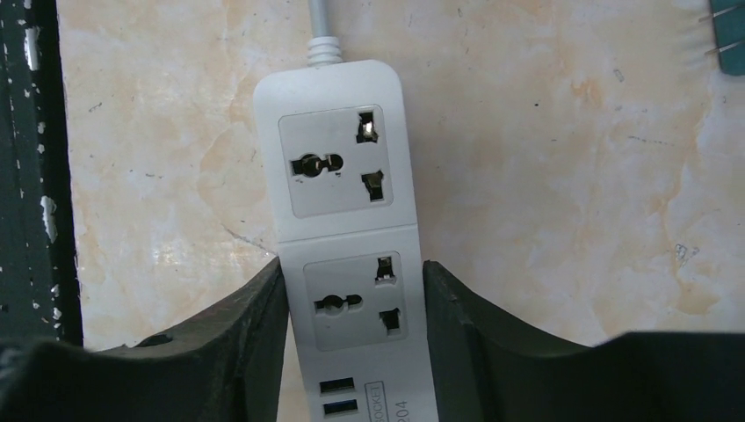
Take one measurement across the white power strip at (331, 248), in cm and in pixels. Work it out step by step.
Real size ≈ 4.7 cm
Endpoints: (279, 255), (418, 238)
Apparent size = √((418 − 279)² + (255 − 238)²) = 140 px
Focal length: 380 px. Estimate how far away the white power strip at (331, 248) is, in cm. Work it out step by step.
Distance from the camera = focal length × real size / apparent size = 380 × 4.7 / 140 = 12.8 cm
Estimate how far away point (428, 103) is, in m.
0.153
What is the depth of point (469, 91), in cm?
15.3
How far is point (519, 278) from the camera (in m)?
0.169
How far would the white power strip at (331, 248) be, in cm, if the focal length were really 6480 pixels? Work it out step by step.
Distance from the camera = focal length × real size / apparent size = 6480 × 4.7 / 140 = 217.5 cm
